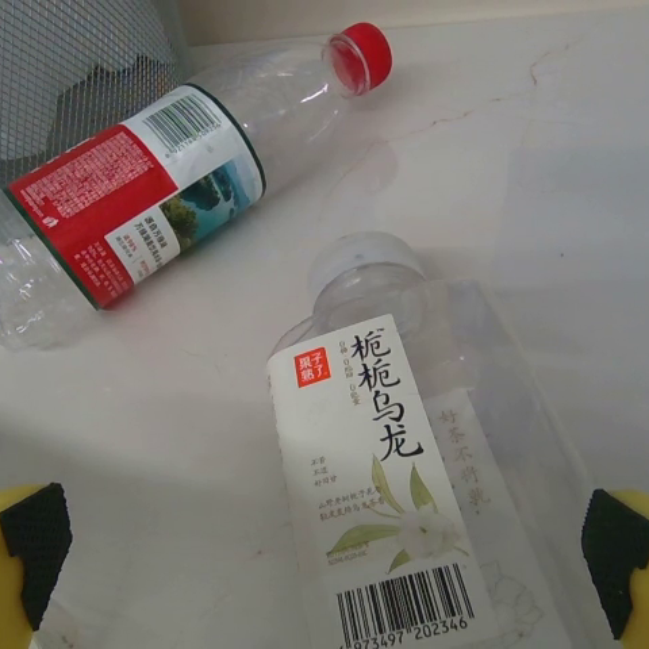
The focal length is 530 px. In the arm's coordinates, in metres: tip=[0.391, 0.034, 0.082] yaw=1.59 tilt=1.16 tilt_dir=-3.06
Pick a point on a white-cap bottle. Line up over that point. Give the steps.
White-cap bottle: pixel (388, 500)
Where the gripper would land: (340, 551)
Offset right in the picture: about 0.011 m
Offset up in the picture: about 0.010 m
Picture right, in the arm's axes = (cos(yaw), sin(yaw)) = (cos(1.59), sin(1.59)) = (-0.019, 1.000)
Picture up, in the arm's axes = (-sin(yaw), cos(yaw)) = (-1.000, -0.019)
Move = offset right * picture right + offset up * picture up = 0.011 * (-0.019, 1.000) + 0.010 * (-1.000, -0.019) = (-0.010, 0.011) m
Goal = tip + move = (0.391, 0.034) + (-0.010, 0.011) = (0.381, 0.045) m
Distance to move = sqrt((-0.010)^2 + 0.011^2) = 0.015 m
Already lined up (within 0.02 m)? 0.015 < 0.02, so yes
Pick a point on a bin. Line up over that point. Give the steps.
Bin: pixel (23, 95)
Where the gripper would land: (340, 551)
Offset right in the picture: about -0.133 m
Offset up in the picture: about 0.190 m
Picture right, in the arm's axes = (cos(yaw), sin(yaw)) = (cos(1.59), sin(1.59)) = (-0.019, 1.000)
Picture up, in the arm's axes = (-sin(yaw), cos(yaw)) = (-1.000, -0.019)
Move = offset right * picture right + offset up * picture up = -0.133 * (-0.019, 1.000) + 0.190 * (-1.000, -0.019) = (-0.187, -0.137) m
Goal = tip + move = (0.391, 0.034) + (-0.187, -0.137) = (0.204, -0.103) m
Distance to move = sqrt((-0.187)^2 + (-0.137)^2) = 0.232 m
Already lined up (within 0.02 m)? 0.232 >= 0.02, so no
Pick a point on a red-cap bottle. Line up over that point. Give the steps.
Red-cap bottle: pixel (118, 203)
Where the gripper would land: (340, 551)
Offset right in the picture: about -0.083 m
Offset up in the picture: about 0.132 m
Picture right, in the arm's axes = (cos(yaw), sin(yaw)) = (cos(1.59), sin(1.59)) = (-0.019, 1.000)
Picture up, in the arm's axes = (-sin(yaw), cos(yaw)) = (-1.000, -0.019)
Move = offset right * picture right + offset up * picture up = -0.083 * (-0.019, 1.000) + 0.132 * (-1.000, -0.019) = (-0.130, -0.086) m
Goal = tip + move = (0.391, 0.034) + (-0.130, -0.086) = (0.261, -0.052) m
Distance to move = sqrt((-0.130)^2 + (-0.086)^2) = 0.156 m
Already lined up (within 0.02 m)? 0.156 >= 0.02, so no
